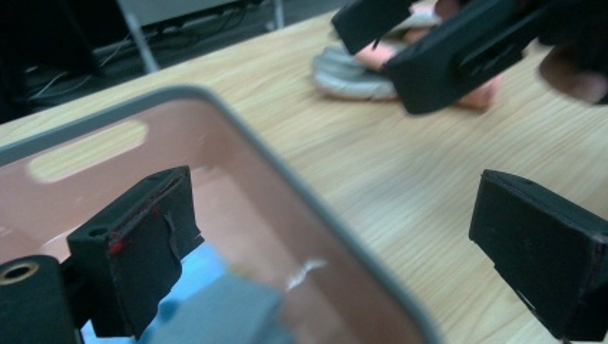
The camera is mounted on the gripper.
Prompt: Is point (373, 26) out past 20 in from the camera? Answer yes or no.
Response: No.

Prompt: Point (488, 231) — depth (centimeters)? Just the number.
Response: 8.9

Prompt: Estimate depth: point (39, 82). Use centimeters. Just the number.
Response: 163.0

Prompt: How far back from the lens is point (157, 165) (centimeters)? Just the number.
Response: 27.8

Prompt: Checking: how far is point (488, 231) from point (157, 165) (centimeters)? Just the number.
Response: 26.5

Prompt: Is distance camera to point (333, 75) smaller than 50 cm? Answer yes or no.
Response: Yes.

